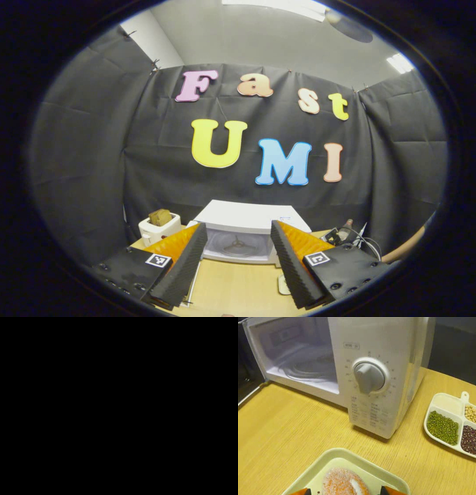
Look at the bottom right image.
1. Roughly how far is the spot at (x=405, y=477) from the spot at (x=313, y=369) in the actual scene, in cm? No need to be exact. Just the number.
31
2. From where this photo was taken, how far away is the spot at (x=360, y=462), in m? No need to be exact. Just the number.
0.21
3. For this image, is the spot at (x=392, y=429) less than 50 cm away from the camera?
Yes.
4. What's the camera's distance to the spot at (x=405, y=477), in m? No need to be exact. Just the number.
0.19
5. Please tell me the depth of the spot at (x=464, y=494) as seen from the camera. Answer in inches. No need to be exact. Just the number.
6
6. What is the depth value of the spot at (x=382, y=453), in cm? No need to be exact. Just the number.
23
